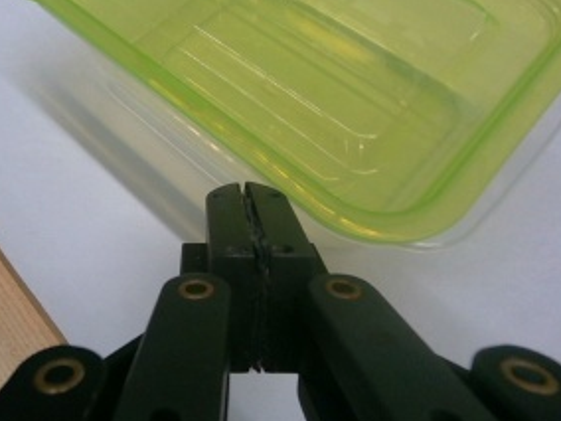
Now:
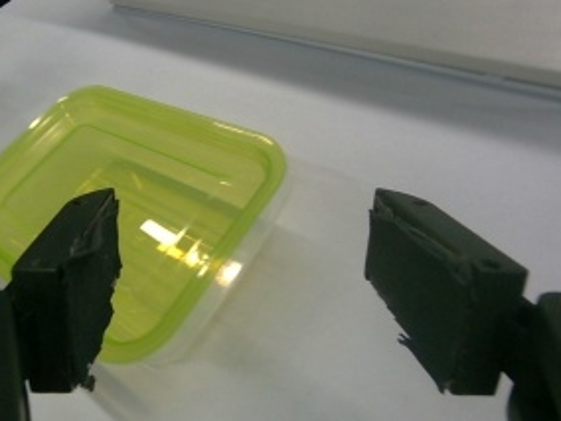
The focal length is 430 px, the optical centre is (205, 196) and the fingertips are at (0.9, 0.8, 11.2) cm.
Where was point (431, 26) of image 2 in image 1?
out of view
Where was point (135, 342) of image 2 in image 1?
[388, 215]
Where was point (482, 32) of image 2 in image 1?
out of view
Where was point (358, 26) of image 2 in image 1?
out of view
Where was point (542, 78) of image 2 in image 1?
out of view
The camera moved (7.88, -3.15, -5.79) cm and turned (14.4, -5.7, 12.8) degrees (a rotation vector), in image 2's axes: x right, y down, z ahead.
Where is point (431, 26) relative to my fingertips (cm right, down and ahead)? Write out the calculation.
In image 1: out of view, so can't triangulate
Depth by eye: about 25.2 cm
Right of the camera: about 13.4 cm
Down from the camera: about -10.1 cm
From the fingertips = (right, down, depth) - fingertips = (13.4, -10.1, 25.2) - (0.9, 0.8, 11.2) = (12.5, -10.9, 14.0) cm
If I closed now, would that point be between the fingertips? no
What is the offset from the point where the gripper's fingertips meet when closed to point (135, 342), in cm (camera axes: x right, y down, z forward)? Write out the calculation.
In image 1: (388, 215)
Lens distortion: small
With the camera's turn undone = (388, 215) rotated by (-14.4, 5.7, -12.8) degrees = (460, 279)
Disparity in x = 460 - 135 = 325 px
Pixels from centre = 460 - 205 = 255 px
Depth = (focal length * move right - pixels from centre * move ahead) / disparity = (430 * 7.88 - 255 * (-5.79)) / 325 = (3388.4 - (-1476.45)) / 325 = 4864.85 / 325 = 15.0 cm
Right of the camera = (x - centre x) * depth / focal length = (135 - 205) * 15.0 / 430 = -2.4 cm
Down from the camera = (y - centre y) * depth / focal length = (342 - 196) * 15.0 / 430 = 5.1 cm
From the fingertips = (right, down, depth) - fingertips = (-2.4, 5.1, 15.0) - (0.9, 0.8, 11.2) = (-3.3, 4.3, 3.8) cm
If I closed now, would that point be between the fingertips? no
